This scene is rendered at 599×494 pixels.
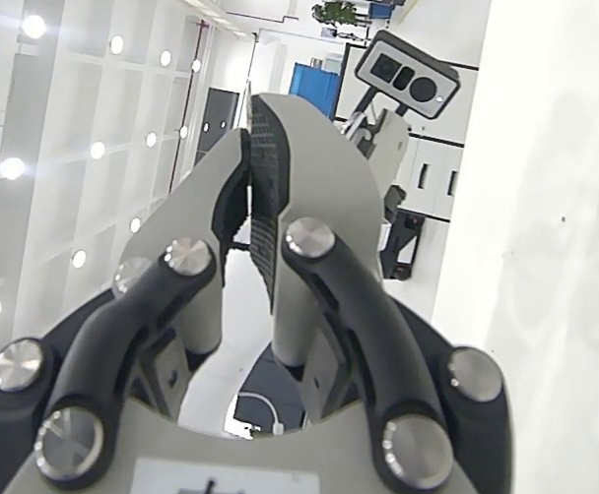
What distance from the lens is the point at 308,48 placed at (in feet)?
21.174

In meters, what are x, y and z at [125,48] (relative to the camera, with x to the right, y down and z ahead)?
(-2.068, -2.414, 5.226)

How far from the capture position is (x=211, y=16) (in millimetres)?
6064

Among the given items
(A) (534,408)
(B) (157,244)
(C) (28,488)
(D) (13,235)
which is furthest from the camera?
(D) (13,235)

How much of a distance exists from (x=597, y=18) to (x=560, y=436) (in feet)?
1.044

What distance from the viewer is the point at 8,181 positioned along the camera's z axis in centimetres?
415.6

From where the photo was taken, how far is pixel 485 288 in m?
0.568

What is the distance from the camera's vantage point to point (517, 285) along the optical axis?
1.596ft

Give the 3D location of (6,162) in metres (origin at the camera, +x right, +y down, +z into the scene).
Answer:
(-2.744, -0.743, 4.080)

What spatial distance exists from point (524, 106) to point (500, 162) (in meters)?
0.073

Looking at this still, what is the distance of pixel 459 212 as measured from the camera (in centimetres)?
68.5

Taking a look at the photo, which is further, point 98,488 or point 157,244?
point 157,244

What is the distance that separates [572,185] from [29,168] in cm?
479.9

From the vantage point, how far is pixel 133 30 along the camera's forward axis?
5.249 metres

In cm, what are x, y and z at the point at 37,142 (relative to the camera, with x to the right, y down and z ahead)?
(-248.5, -96.8, 416.8)

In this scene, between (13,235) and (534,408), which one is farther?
(13,235)

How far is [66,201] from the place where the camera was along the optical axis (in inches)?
194.88

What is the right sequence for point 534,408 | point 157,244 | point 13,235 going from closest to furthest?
point 157,244
point 534,408
point 13,235

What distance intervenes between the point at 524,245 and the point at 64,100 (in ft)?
16.407

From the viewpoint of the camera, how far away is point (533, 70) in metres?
0.486

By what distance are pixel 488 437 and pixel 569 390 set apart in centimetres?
35.4
